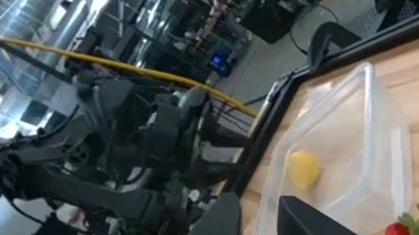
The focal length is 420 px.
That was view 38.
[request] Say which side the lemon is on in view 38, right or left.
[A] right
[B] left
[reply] [A]
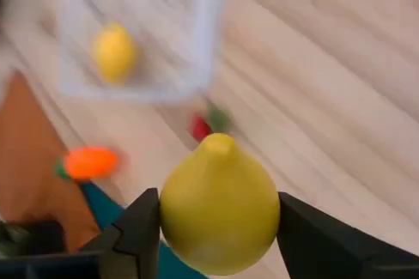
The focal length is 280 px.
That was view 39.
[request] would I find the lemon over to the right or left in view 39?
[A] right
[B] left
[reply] [B]
